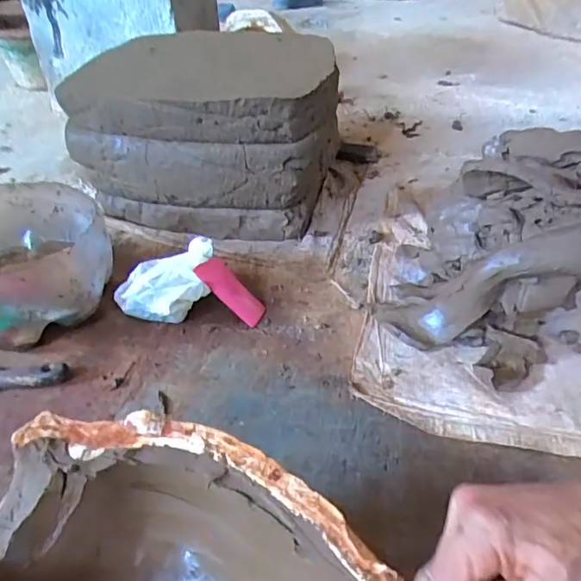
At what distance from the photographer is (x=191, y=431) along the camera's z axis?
1.315 ft

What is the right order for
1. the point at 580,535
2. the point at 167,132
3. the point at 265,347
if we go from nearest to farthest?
the point at 580,535 → the point at 265,347 → the point at 167,132

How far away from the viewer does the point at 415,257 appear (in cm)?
81.0

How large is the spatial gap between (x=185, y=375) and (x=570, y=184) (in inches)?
19.38

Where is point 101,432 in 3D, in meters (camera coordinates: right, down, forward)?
(-0.142, 0.106, 0.396)

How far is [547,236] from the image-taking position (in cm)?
56.5

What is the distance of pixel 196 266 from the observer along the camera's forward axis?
69.8cm

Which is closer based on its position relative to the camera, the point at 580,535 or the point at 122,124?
the point at 580,535

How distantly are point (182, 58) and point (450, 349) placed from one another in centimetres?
69.3

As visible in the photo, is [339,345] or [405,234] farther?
[405,234]

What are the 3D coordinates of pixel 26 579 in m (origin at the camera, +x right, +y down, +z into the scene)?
(-0.188, 0.206, 0.376)

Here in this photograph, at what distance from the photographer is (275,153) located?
0.766m

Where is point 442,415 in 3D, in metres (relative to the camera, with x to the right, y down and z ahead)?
(0.169, 0.140, 0.588)

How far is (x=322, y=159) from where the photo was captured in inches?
31.72

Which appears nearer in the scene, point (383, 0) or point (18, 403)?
point (18, 403)

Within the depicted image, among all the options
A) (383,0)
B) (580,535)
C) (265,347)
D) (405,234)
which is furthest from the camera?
(383,0)

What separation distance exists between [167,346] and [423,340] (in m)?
0.326

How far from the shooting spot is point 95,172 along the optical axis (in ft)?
2.825

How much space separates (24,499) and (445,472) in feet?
1.259

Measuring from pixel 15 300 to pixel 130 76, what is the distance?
1.634ft

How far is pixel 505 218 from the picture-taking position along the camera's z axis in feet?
1.955

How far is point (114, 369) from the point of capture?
64.9 centimetres

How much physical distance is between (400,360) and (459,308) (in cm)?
9.6
